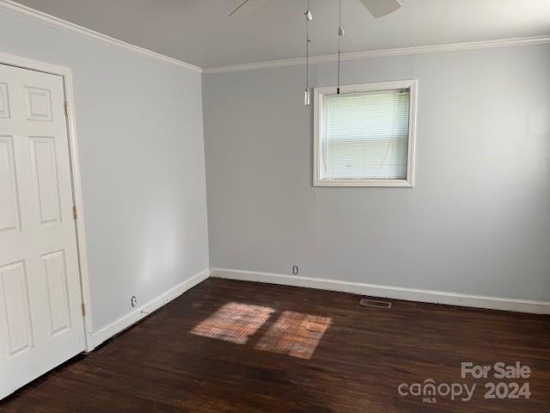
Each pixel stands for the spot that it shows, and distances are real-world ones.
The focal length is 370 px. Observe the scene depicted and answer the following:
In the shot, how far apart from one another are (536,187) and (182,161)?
11.6ft

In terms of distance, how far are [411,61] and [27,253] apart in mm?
3649

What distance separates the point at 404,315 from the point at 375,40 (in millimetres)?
2556

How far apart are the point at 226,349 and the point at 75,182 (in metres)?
1.76

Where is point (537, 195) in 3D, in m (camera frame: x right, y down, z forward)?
(2.42, -0.10, 3.39)

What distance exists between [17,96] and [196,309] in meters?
2.39

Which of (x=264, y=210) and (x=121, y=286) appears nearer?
(x=121, y=286)

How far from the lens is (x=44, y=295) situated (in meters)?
2.62

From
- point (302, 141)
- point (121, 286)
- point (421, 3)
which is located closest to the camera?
point (421, 3)

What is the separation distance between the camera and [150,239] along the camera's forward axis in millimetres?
3688

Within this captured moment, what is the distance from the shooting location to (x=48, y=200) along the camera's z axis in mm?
2643

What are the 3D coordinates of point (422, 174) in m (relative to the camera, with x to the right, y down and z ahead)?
(1.48, -0.32, 3.69)

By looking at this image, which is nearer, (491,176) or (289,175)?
(491,176)

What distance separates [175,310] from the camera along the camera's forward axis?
12.3 ft

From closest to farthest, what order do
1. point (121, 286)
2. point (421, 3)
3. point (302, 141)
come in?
1. point (421, 3)
2. point (121, 286)
3. point (302, 141)

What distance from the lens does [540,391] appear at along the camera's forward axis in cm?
240

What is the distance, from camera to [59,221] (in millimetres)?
2729

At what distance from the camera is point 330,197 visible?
160 inches

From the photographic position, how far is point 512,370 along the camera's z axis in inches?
104

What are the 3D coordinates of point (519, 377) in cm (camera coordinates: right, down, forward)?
(169, 118, 255)

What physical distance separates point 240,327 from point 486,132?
2.92 metres

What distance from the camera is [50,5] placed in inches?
93.4

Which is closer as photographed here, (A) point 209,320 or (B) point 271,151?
(A) point 209,320
